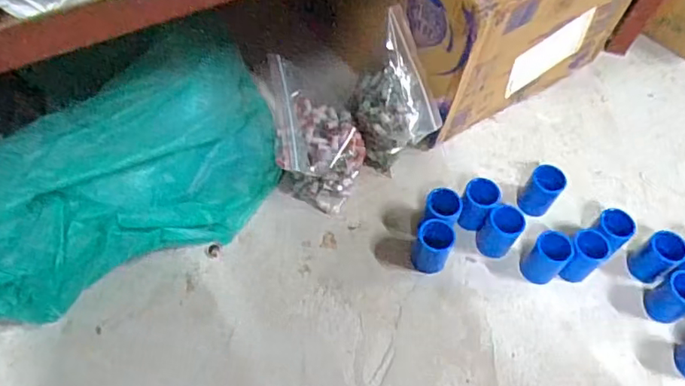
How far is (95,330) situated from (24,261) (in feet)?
0.32

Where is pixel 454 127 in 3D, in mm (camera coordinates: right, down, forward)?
(137, -81, 691)

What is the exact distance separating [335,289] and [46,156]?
0.30 metres

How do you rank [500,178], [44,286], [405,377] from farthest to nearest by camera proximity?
[500,178], [405,377], [44,286]

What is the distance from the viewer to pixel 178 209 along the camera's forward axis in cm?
57.6

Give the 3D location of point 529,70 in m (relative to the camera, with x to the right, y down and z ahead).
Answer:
(0.228, -0.149, 0.689)

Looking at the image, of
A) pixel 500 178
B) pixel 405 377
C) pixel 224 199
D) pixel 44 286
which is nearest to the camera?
pixel 44 286

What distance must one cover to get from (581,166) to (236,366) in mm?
477

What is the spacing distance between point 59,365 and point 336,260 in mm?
286

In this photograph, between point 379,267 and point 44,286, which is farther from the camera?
point 379,267

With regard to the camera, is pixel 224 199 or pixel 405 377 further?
pixel 224 199

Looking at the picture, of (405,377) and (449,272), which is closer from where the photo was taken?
(405,377)

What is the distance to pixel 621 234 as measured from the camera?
59.9 centimetres

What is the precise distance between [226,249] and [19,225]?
0.20 m

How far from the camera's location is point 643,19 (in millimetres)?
752

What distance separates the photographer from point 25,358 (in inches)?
20.87

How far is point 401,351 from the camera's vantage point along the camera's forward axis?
0.57 metres

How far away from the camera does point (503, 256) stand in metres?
0.63

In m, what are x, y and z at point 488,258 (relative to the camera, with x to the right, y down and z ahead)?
(0.163, 0.073, 0.629)

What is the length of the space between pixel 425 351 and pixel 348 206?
0.591 feet

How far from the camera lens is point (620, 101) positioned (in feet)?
2.51

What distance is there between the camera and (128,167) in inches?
20.73

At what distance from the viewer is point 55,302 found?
20.09 inches
